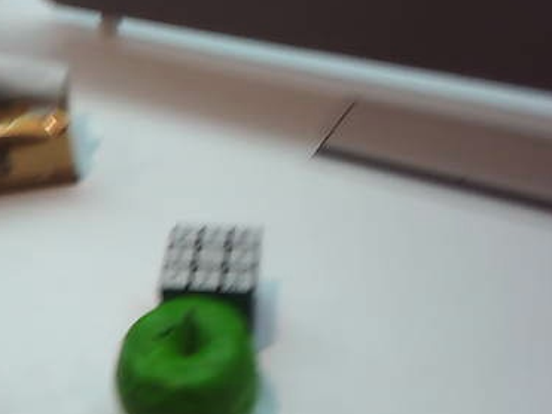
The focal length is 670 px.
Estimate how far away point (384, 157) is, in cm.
57.0
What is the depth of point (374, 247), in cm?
49.3
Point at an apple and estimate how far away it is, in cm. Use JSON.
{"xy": [186, 377], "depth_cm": 33.7}
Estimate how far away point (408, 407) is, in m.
0.393
